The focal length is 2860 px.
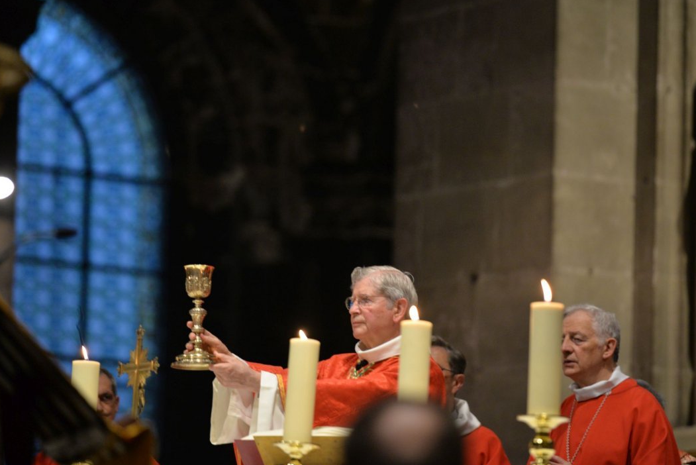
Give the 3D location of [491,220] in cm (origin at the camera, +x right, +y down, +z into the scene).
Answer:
(83, -7, 1657)

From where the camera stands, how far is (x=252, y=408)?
10417mm

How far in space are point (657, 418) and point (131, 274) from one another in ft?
52.1

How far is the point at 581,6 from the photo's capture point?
16239 mm

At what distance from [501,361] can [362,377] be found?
543 cm

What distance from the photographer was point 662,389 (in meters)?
15.4

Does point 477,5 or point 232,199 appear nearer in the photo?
point 477,5

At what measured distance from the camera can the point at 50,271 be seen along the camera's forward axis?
25831 mm

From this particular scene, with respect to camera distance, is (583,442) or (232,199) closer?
(583,442)

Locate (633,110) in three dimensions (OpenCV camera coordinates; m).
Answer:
(1.61, -0.69, 16.12)

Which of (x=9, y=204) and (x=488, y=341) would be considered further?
(x=9, y=204)

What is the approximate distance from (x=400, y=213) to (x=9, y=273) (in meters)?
4.58

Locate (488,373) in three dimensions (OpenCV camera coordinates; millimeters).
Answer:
(794, 795, 16136)

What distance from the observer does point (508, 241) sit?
1629cm

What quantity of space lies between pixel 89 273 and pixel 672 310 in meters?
11.4

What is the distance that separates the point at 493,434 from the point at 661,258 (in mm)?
3025

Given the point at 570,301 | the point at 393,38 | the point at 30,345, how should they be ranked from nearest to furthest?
1. the point at 30,345
2. the point at 570,301
3. the point at 393,38

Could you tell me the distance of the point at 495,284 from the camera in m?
16.4

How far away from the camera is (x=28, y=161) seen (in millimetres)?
25915

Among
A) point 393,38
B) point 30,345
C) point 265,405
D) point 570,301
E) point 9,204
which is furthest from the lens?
point 393,38

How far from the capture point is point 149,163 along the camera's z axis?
26.9m

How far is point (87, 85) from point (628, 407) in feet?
52.1

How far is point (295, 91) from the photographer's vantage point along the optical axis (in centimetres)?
2704
